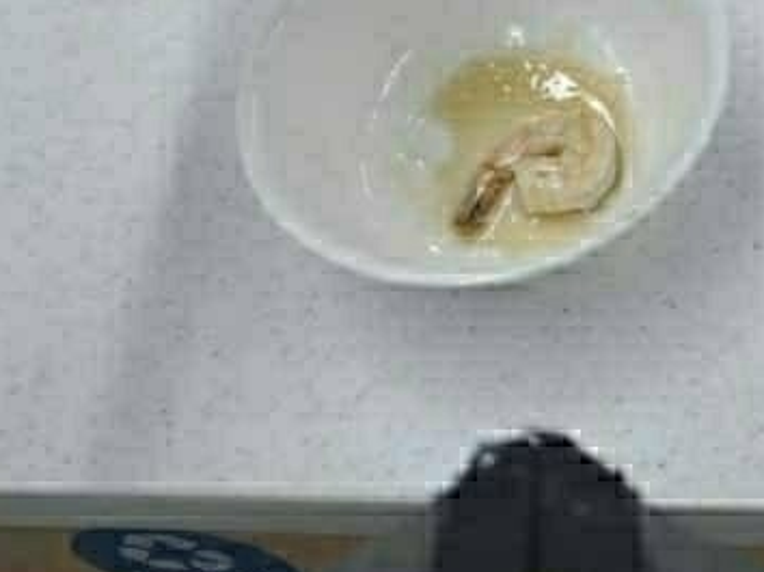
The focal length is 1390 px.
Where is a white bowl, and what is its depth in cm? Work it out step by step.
Pixel: (324, 150)
Edges: (238, 99), (724, 99)
Size in the image = 724 - 238 = 486 px
Actual size ~ 14.7 cm
Depth = focal length * actual size / size in the image = 1390 * 14.7 / 486 = 42.0 cm
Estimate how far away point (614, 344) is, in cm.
41.8
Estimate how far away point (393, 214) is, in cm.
44.1
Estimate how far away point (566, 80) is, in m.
0.45
